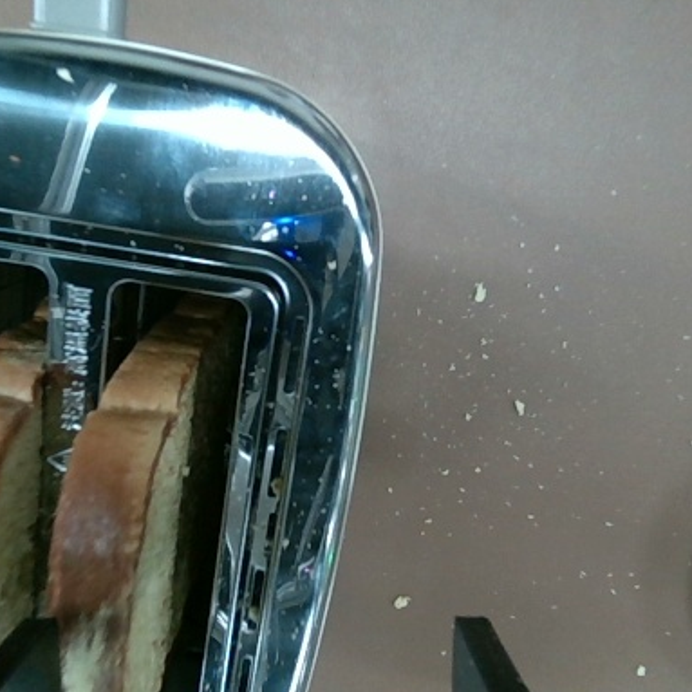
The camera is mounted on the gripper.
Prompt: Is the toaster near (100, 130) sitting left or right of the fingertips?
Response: left

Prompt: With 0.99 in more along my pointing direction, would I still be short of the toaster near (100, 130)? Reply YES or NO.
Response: NO.

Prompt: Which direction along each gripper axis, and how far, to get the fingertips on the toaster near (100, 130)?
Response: Left: 1.5 in; up: 4.7 in; forward: 0.5 in.

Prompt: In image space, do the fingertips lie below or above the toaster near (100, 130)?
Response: Below.

